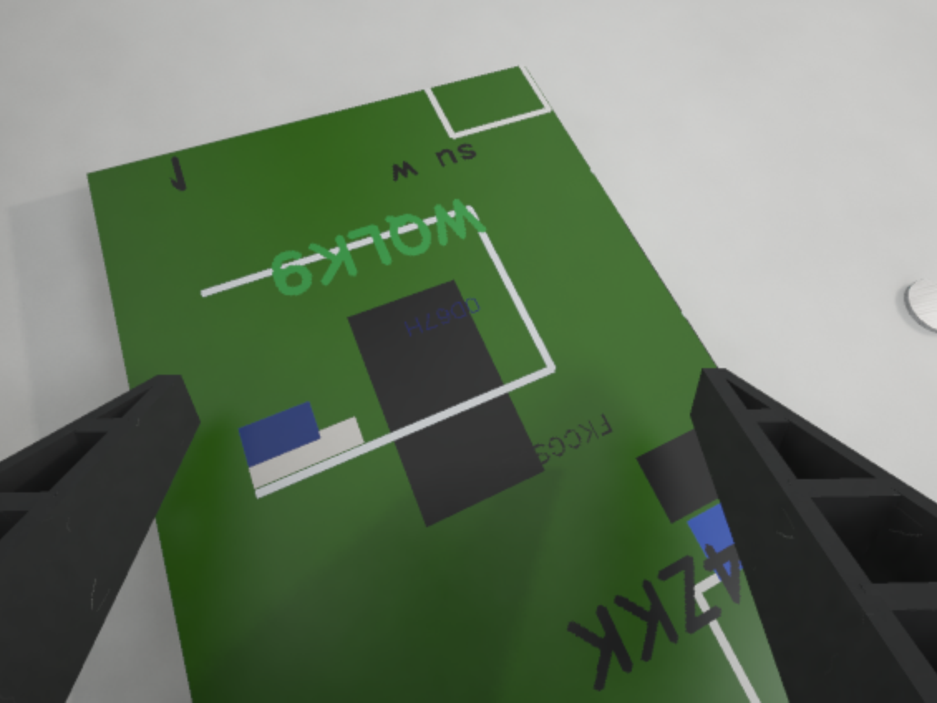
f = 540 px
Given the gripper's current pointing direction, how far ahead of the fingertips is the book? 8 mm.
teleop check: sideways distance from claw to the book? 6 mm to the left.
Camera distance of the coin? 169 mm.
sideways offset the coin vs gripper 147 mm to the right.
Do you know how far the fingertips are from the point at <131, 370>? 75 mm.
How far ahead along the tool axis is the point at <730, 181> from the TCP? 91 mm.
